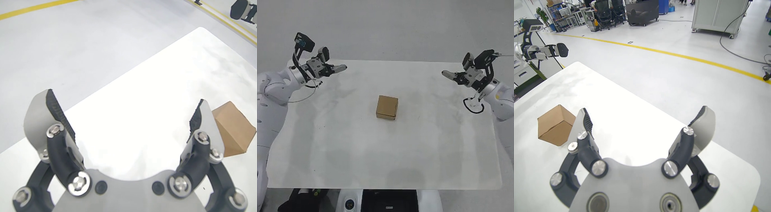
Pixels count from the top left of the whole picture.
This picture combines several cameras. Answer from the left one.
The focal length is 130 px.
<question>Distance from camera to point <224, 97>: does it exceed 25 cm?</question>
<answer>Yep</answer>
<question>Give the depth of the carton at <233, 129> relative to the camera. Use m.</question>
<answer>0.253 m or so.</answer>
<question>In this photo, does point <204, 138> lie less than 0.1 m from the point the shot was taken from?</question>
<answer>Yep</answer>
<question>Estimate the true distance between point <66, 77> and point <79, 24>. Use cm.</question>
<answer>Best guess: 71.9 cm.</answer>
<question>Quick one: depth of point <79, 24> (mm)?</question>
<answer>1328 mm.</answer>
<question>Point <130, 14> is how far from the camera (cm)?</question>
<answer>Maybe 165.6 cm.</answer>
